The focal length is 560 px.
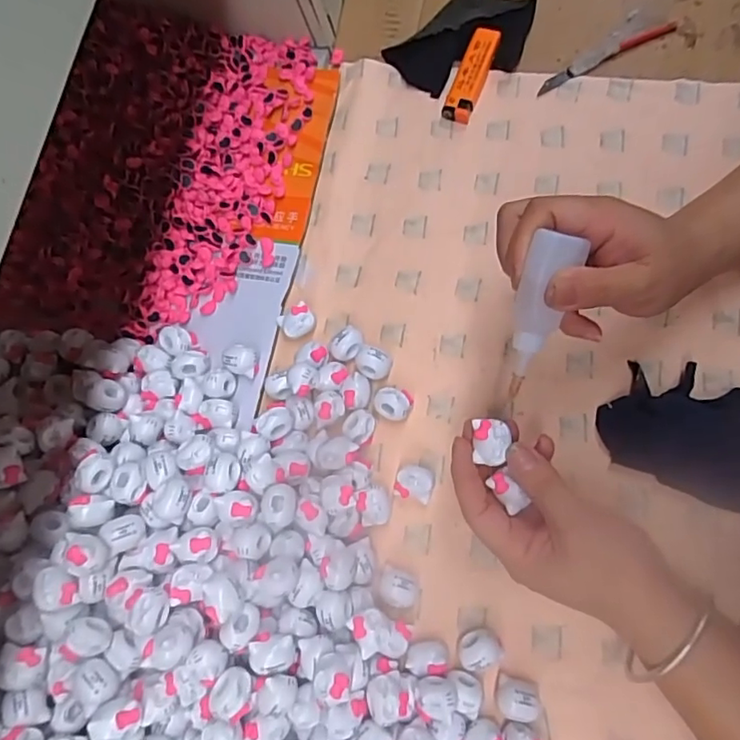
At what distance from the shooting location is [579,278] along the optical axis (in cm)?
26.0

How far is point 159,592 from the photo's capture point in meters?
0.329

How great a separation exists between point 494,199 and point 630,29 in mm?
177

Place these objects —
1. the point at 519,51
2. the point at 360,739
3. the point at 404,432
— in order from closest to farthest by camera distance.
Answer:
1. the point at 360,739
2. the point at 404,432
3. the point at 519,51

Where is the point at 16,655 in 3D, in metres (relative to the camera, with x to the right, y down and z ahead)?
(-0.198, 0.161, 0.330)

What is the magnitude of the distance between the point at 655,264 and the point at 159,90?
403 millimetres

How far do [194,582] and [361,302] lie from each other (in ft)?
0.710

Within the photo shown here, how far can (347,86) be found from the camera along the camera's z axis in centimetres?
46.6

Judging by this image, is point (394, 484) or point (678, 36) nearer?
point (394, 484)

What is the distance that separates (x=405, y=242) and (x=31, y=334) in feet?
0.961

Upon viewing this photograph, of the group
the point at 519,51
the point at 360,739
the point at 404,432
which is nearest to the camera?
the point at 360,739

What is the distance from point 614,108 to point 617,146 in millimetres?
33

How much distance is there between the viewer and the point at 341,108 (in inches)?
18.11

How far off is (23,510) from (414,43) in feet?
1.462

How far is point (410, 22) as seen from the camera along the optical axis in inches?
18.47

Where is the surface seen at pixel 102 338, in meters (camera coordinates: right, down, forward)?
(-0.201, -0.024, 0.436)

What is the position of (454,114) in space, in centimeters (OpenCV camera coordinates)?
(6.8, -20.2, 43.5)

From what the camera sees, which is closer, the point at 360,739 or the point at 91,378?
the point at 360,739

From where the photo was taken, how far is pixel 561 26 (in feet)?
1.433

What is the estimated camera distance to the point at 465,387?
38.8 centimetres

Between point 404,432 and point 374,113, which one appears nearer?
point 404,432

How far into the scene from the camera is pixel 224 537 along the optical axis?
355 millimetres

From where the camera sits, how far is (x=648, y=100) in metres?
0.409
